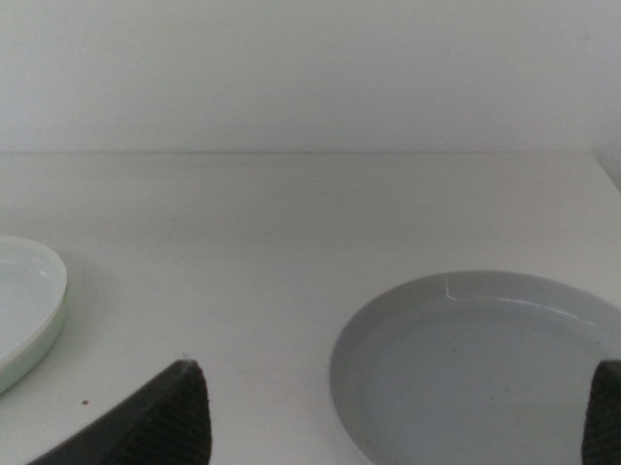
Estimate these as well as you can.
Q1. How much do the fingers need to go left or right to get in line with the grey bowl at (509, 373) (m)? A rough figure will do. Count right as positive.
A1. 0.08

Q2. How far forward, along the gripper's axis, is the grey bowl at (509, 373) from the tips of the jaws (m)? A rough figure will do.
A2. 0.21

